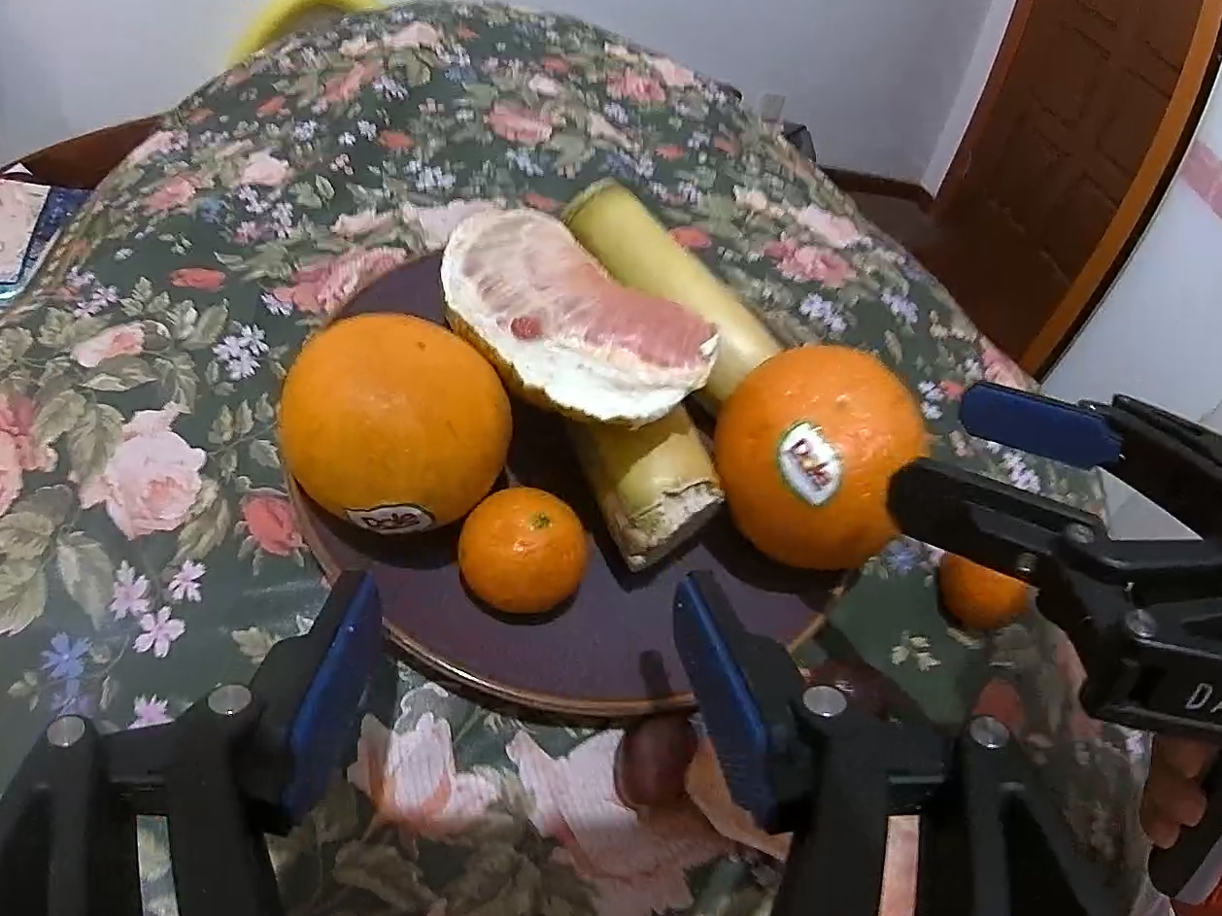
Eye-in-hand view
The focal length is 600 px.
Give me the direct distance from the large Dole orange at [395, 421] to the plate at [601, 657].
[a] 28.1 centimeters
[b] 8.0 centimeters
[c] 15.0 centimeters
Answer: b
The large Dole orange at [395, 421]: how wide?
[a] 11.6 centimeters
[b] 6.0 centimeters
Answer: b
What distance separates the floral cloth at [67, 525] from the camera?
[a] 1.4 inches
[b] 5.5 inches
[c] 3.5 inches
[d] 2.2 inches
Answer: b
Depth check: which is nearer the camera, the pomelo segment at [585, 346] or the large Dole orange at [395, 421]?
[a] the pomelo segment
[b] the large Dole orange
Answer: b
